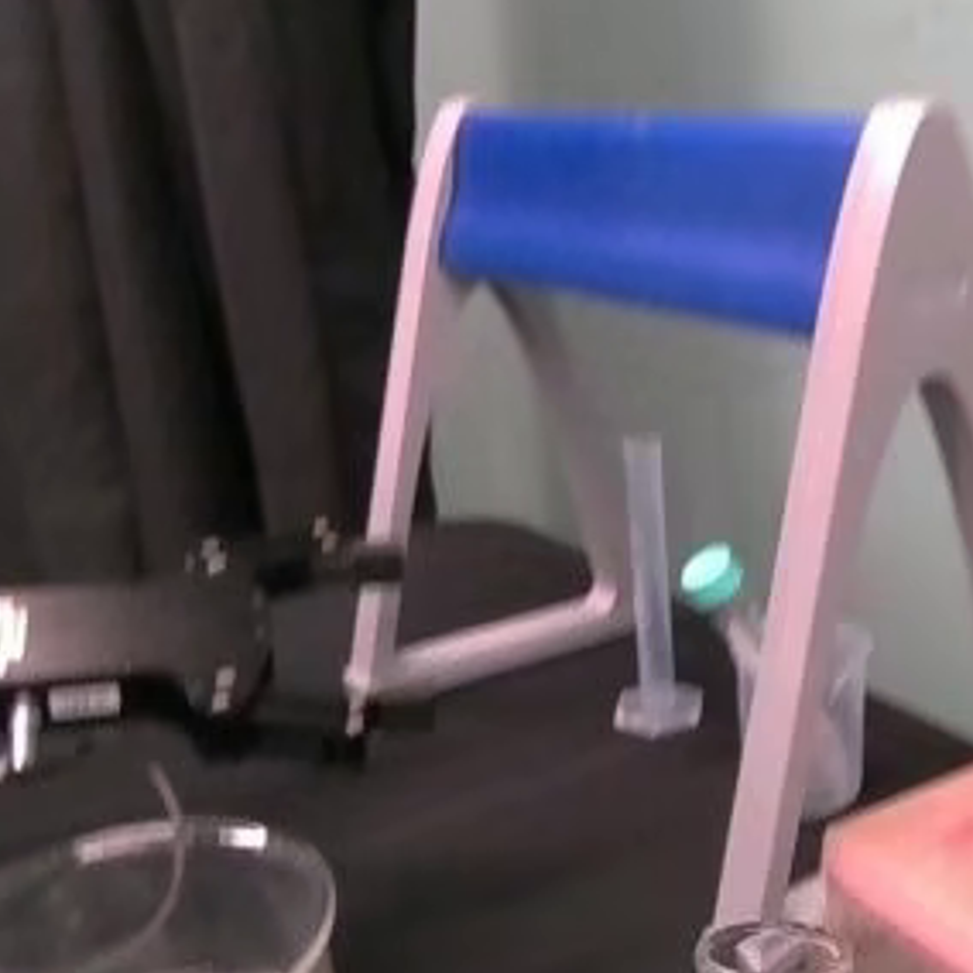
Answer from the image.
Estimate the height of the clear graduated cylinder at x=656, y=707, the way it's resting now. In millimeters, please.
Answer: 127 millimetres.
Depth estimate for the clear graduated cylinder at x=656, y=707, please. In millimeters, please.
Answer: 637 millimetres.
